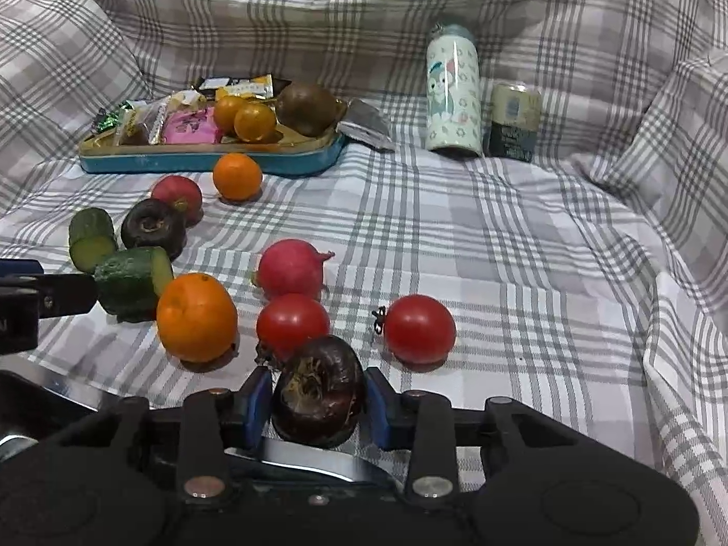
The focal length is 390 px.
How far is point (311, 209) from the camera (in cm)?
29.9
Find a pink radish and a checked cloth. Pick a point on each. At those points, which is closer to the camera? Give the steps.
Pink radish: at (289, 268), depth ~ 19.8 cm
Checked cloth: at (492, 230), depth ~ 27.9 cm
Compare the depths: 19.8 < 27.9
Answer: pink radish
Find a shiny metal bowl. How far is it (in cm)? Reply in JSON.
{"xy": [23, 407], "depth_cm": 15.0}
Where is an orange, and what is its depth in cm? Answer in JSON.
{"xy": [196, 316], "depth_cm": 16.7}
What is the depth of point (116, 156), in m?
0.353
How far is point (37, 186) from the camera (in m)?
0.353
